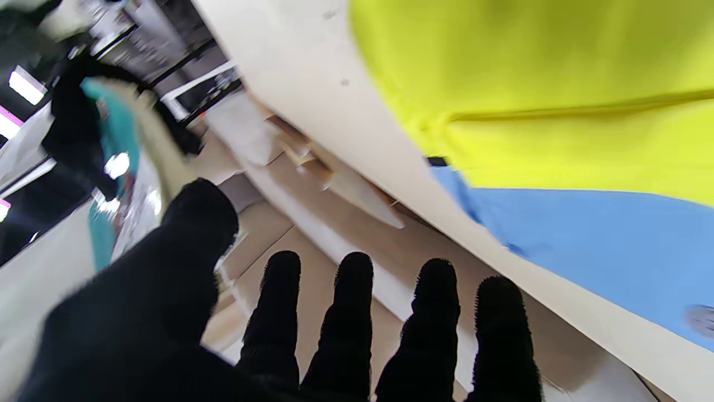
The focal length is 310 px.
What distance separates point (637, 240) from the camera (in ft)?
0.601

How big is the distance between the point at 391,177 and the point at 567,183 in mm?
386

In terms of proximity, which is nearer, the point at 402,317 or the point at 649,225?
the point at 649,225

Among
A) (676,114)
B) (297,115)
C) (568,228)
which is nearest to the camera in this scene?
(676,114)

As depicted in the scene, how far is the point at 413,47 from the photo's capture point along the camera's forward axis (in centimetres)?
19.0

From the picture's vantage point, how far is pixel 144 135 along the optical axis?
0.249 meters

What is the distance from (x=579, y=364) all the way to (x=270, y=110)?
96.4 cm

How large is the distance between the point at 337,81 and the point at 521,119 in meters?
0.357

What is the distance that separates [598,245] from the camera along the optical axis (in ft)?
0.689

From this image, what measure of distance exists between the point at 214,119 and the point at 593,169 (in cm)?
111.0

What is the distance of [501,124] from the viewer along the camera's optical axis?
19.5 cm

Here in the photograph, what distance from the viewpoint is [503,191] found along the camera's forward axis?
0.249m

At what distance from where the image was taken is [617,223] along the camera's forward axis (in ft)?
0.613

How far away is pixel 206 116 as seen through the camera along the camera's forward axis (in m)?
1.087

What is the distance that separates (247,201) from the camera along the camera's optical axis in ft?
2.787

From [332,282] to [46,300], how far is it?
2.399 ft

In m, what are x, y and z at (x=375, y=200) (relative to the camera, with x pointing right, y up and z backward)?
(0.072, 0.014, -0.657)

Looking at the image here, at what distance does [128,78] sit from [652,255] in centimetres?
41.4

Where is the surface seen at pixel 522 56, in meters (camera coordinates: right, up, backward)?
(0.095, 0.079, -0.158)

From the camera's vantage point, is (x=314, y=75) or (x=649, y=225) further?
(x=314, y=75)

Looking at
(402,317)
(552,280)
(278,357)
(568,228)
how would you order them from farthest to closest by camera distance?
(402,317) → (552,280) → (568,228) → (278,357)

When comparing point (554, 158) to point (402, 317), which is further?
point (402, 317)

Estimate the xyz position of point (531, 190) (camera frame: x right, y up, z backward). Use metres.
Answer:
(0.141, 0.012, -0.225)
